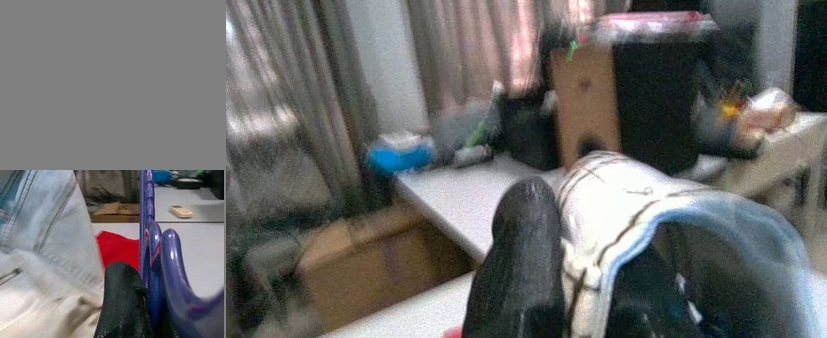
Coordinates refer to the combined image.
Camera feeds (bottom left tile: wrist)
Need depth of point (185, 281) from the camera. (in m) I'd estimate 0.067m.
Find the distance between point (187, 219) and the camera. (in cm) The depth is 80.2cm.
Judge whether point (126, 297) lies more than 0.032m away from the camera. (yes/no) Yes
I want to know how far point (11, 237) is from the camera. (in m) 0.299m or so.
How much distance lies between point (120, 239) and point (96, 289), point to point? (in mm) Roughly 361mm in a straight line.
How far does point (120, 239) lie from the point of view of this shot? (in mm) Roughly 623mm.
